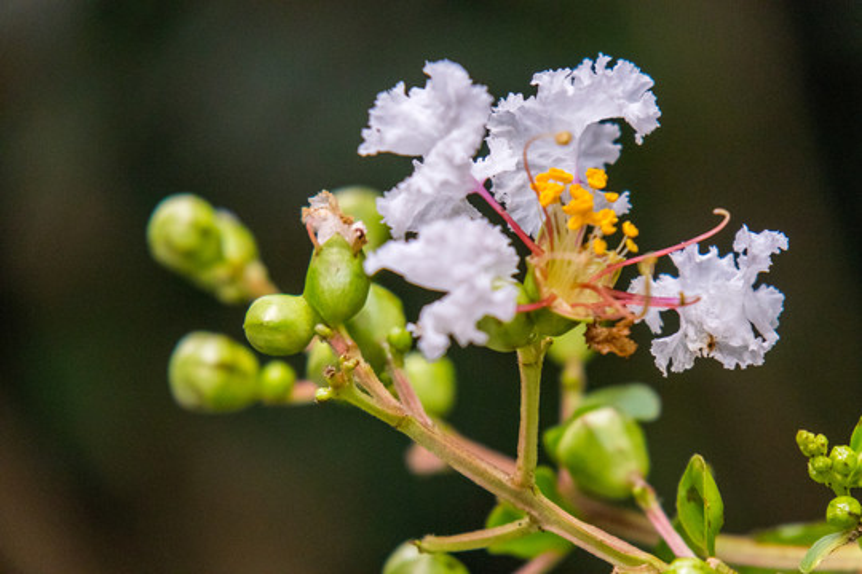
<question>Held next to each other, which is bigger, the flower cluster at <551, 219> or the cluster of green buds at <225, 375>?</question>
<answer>the flower cluster</answer>
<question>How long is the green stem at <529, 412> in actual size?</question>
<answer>roughly 0.5 in</answer>
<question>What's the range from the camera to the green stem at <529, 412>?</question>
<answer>roughly 4.6 in</answer>
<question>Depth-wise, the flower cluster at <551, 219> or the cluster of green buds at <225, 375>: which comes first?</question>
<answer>the flower cluster</answer>
